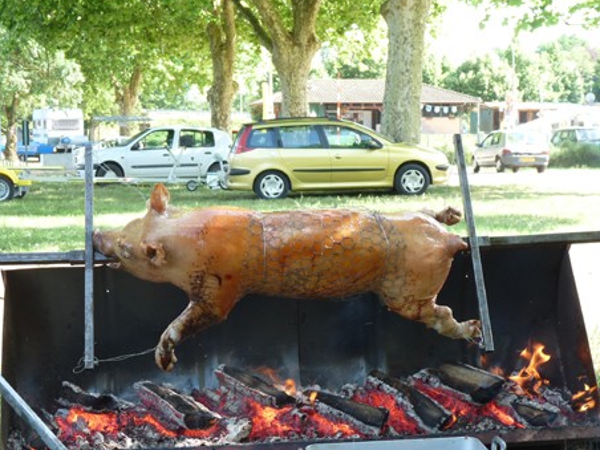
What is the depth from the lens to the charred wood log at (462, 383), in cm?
453.9
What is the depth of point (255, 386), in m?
4.52
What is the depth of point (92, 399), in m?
4.45
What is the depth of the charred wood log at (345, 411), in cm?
433.2
